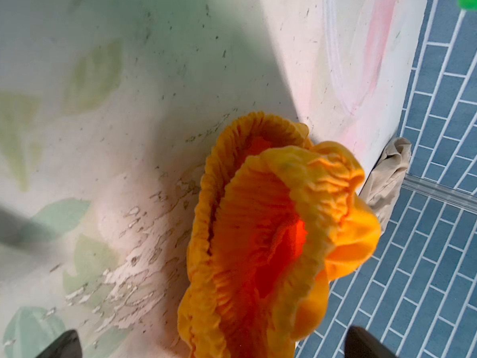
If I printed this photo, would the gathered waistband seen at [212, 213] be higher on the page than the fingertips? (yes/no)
Yes
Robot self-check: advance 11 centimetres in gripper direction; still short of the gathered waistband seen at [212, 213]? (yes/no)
No
